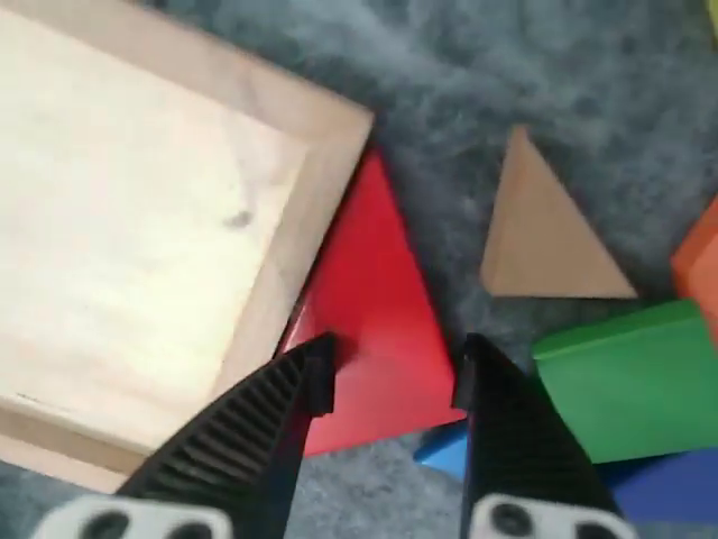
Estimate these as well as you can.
The tan triangle at column 551, row 241 — depth? No need to be exact.
106 millimeters
What's the as-the-crow-flies distance from the red triangle at column 376, row 314 to the tan triangle at column 551, row 241? No need to be exact.
41 millimeters
Can you tell how far the red triangle at column 376, row 314 is from the camera? No need to be exact.
116 millimeters
How much distance lies between the square wooden tray at column 319, row 201 and the point at column 535, row 274, point to point? No need to be exact.
49 millimeters
How far is the square wooden tray at column 319, row 201 from me, looking through this camera? No need to be exact.
104 millimeters
Estimate the distance from the camera to the point at column 379, row 189. No need to be exact.
103 millimeters
Is it the point at column 274, row 35 or the point at column 481, row 347 that's farther from the camera?
the point at column 481, row 347
From this vantage point, how far off is the point at column 309, row 198? No need to be exact.
104 millimeters
